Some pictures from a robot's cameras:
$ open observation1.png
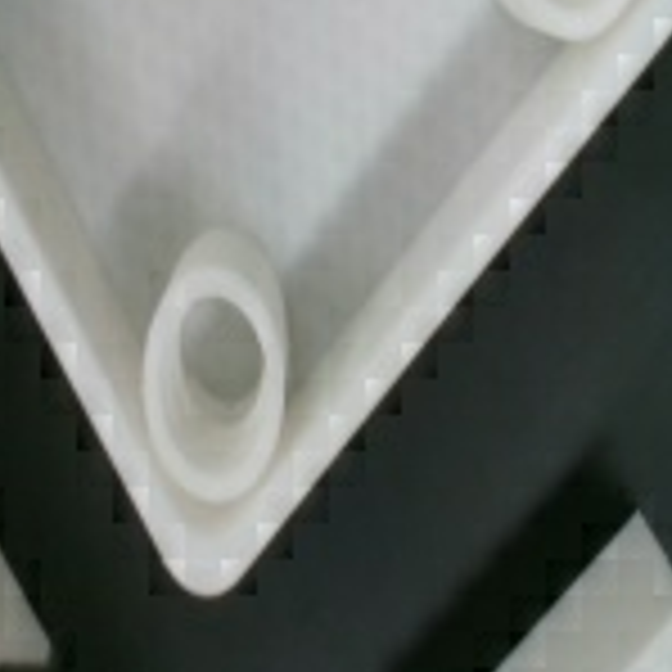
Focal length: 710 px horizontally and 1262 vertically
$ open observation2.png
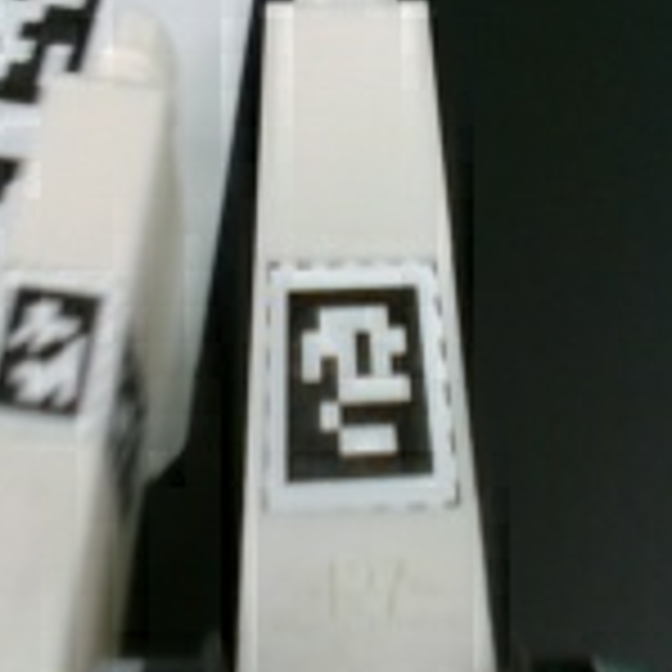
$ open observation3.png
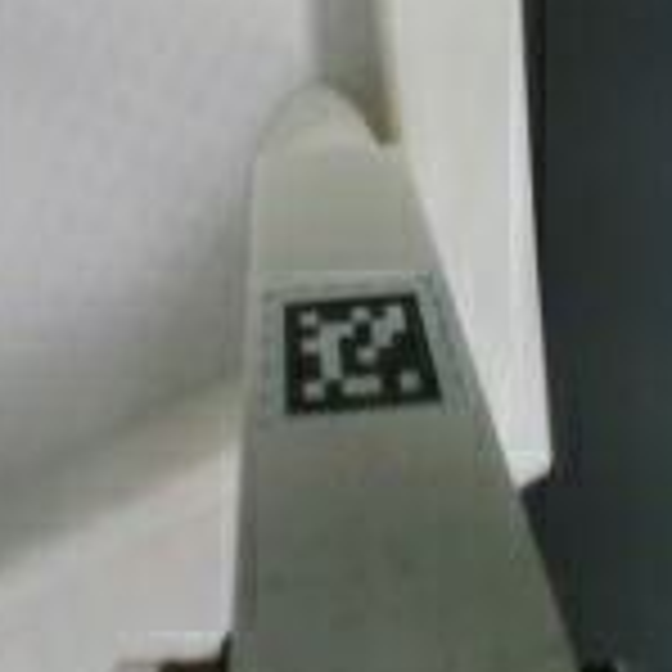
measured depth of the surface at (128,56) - 16.6cm
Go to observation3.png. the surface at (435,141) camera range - 15.5cm
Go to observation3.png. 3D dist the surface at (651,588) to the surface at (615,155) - 7.9cm
